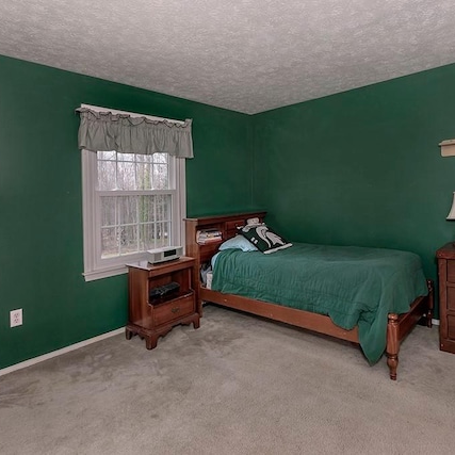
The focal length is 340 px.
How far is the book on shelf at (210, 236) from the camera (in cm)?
384.6
